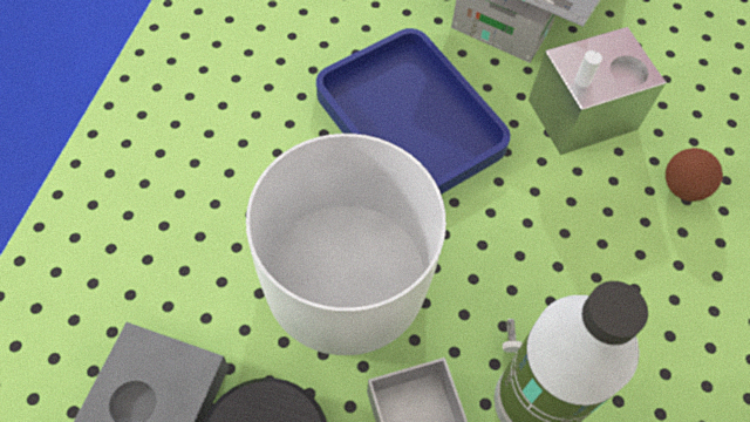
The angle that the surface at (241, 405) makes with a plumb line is 90 deg.
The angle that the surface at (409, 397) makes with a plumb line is 90 deg.
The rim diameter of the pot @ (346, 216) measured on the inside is 12.6 cm.
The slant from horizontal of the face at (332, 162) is 89 deg.
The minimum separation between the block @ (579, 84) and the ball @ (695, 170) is 4.2 cm.
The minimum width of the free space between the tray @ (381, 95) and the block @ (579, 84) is 3.9 cm.
